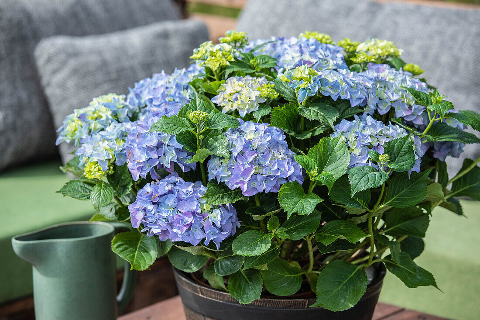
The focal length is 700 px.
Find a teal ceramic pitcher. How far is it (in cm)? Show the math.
Position in the image: (75, 271)
Edges: (28, 233), (120, 310)
Size in pixels = sqrt((120 - 28)^2 + (310 - 233)^2) = 120 px
True size ≈ 16.8 cm
Depth = focal length * true size / size in pixels = 700 * 16.8 / 120 = 98.0 cm
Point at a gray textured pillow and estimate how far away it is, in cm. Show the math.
Position in the image: (111, 63)
Edges: (43, 86), (206, 28)
Size in pixels = sqrt((206 - 43)^2 + (86 - 28)^2) = 173 px
True size ≈ 44.8 cm
Depth = focal length * true size / size in pixels = 700 * 44.8 / 173 = 181.3 cm
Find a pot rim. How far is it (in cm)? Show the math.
Position in the image: (279, 297)
Edges: (176, 280), (381, 280)
Size in pixels = 381 - 176 = 205 px
True size ≈ 26.9 cm
Depth = focal length * true size / size in pixels = 700 * 26.9 / 205 = 91.9 cm
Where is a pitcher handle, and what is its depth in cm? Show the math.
Position in the image: (127, 275)
Edges: (121, 223), (126, 305)
Size in pixels = sqrt((126 - 121)^2 + (305 - 223)^2) = 82 px
True size ≈ 12.7 cm
Depth = focal length * true size / size in pixels = 700 * 12.7 / 82 = 108.4 cm
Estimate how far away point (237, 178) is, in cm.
80.3
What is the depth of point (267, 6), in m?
2.019
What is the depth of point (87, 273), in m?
0.978
